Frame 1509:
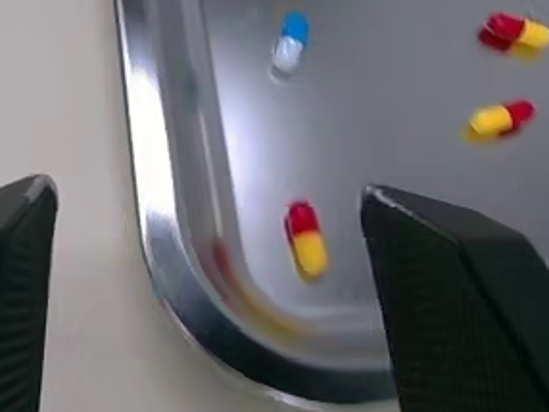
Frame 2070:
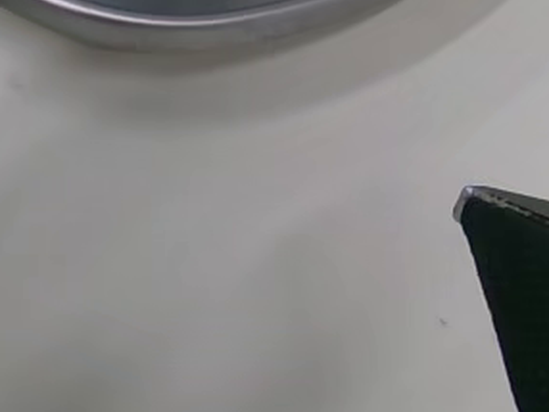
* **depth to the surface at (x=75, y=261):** 14.6 cm
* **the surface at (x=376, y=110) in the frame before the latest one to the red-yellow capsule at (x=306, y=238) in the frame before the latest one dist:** 5.3 cm
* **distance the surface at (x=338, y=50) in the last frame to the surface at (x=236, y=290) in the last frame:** 6.2 cm
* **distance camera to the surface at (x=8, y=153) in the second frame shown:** 14.9 cm
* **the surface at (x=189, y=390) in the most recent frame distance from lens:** 14.2 cm
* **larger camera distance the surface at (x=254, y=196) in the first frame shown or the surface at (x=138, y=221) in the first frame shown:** the surface at (x=254, y=196) in the first frame shown
